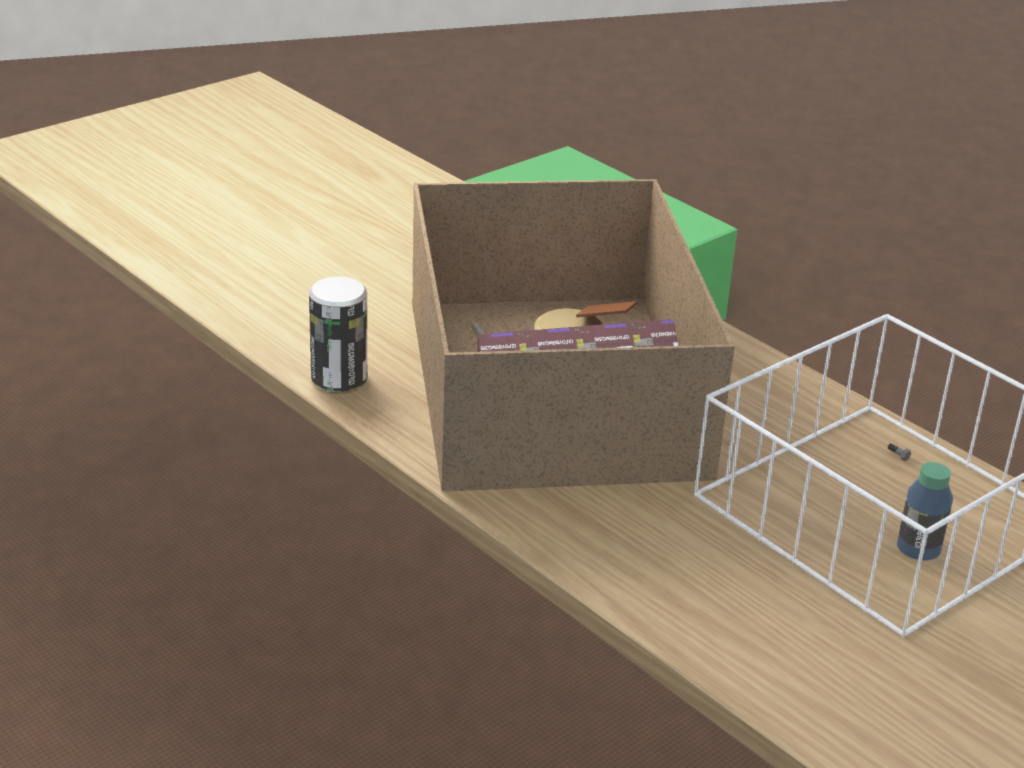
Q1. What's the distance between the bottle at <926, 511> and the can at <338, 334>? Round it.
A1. 0.7 metres

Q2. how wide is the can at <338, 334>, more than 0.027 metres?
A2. Yes

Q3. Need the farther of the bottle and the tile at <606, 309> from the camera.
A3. The tile

